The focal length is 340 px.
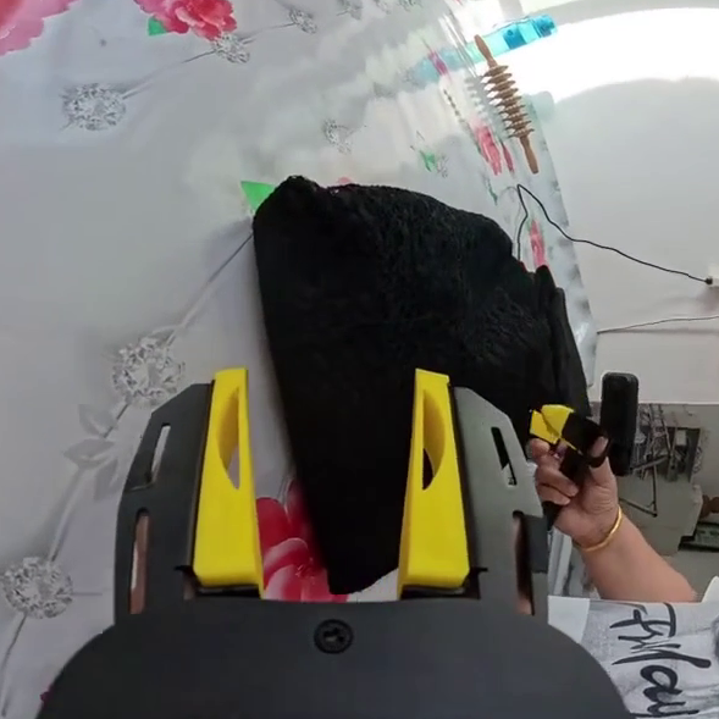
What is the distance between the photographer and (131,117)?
0.416 feet

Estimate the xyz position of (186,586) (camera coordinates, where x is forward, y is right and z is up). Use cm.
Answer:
(5.4, -3.4, -4.5)

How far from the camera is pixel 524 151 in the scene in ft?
2.478

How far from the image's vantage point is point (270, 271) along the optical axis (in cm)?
17.5

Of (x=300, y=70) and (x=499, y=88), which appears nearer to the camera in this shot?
(x=300, y=70)

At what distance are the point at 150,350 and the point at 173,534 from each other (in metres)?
0.105

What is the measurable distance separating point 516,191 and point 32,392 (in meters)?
0.855

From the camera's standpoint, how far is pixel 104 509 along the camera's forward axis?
11.7cm

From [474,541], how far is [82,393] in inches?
6.00

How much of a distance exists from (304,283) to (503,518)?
147 millimetres

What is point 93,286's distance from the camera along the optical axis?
12.0 centimetres

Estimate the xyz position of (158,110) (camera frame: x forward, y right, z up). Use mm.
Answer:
(138, -107, 137)

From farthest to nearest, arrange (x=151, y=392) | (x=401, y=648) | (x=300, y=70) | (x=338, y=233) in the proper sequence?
(x=300, y=70), (x=338, y=233), (x=151, y=392), (x=401, y=648)

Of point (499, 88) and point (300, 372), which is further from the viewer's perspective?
point (499, 88)

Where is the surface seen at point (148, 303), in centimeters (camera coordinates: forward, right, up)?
(14.0, -9.8, 2.7)

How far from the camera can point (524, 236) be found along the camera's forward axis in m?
0.671

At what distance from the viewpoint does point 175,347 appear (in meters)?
0.150

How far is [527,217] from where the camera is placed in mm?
726

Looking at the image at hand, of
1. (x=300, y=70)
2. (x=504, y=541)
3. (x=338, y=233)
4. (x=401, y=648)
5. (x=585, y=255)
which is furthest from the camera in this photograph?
(x=585, y=255)

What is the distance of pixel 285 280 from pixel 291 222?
0.032 metres

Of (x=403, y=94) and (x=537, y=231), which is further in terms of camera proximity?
(x=537, y=231)

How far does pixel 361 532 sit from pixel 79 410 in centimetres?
17.0

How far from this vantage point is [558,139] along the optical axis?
0.842 meters
